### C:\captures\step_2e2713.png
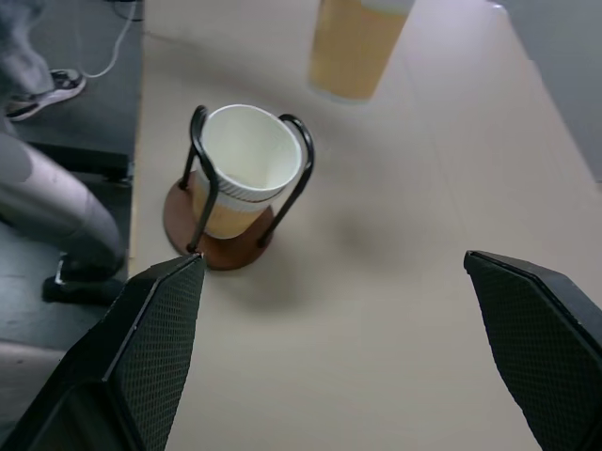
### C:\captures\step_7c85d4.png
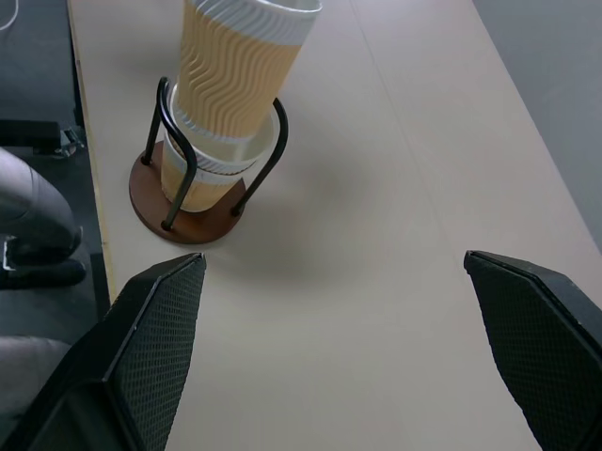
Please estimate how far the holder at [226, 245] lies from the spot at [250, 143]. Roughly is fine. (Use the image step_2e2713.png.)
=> 10 centimeters
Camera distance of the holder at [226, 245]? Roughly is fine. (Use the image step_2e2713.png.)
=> 34 centimeters
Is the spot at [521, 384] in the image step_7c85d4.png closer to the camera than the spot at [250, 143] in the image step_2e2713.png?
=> yes
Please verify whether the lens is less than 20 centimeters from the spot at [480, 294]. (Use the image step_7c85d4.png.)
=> yes
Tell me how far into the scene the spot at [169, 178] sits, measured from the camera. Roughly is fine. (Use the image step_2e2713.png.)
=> 35 centimeters
